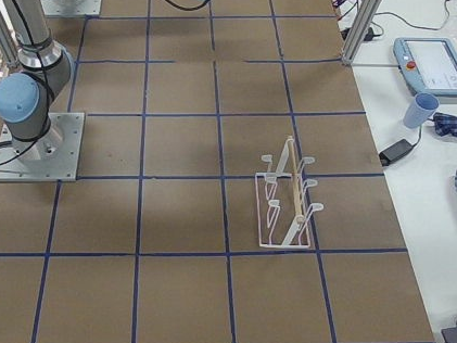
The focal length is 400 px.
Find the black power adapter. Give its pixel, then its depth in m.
(401, 148), 1.299 m
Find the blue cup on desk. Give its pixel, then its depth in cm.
(423, 104), 130.8 cm
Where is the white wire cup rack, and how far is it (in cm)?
(284, 211), 111.8 cm
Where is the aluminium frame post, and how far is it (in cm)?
(369, 9), 121.8 cm
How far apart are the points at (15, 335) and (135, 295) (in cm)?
29.7
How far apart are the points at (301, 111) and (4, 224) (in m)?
0.967
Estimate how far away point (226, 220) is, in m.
1.111
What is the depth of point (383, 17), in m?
1.650
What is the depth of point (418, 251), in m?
1.144
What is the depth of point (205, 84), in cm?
136.7
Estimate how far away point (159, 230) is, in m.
1.098
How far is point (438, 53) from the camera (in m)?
1.520
